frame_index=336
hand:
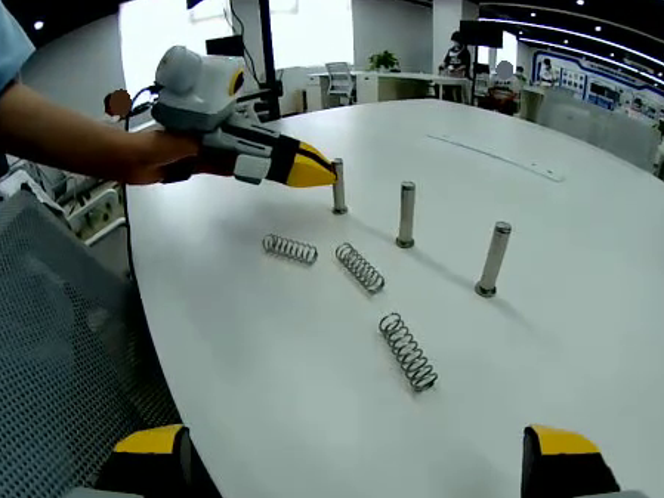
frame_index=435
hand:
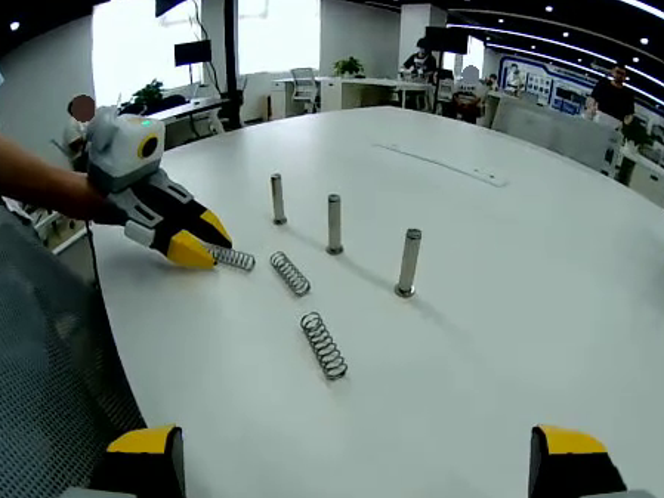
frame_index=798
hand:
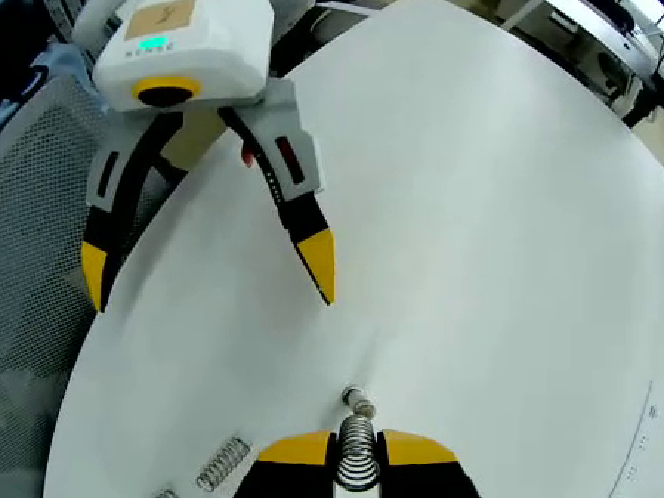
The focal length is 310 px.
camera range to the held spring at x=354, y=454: 0.089 m
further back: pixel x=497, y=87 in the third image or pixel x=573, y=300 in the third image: pixel x=497, y=87 in the third image
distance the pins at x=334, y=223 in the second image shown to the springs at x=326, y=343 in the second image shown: 0.120 m
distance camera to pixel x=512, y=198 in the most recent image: 0.263 m
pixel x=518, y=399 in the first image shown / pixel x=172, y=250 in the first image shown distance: 0.328 m
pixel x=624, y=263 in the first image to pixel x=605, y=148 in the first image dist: 0.790 m
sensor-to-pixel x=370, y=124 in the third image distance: 0.278 m
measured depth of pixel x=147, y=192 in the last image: 0.238 m
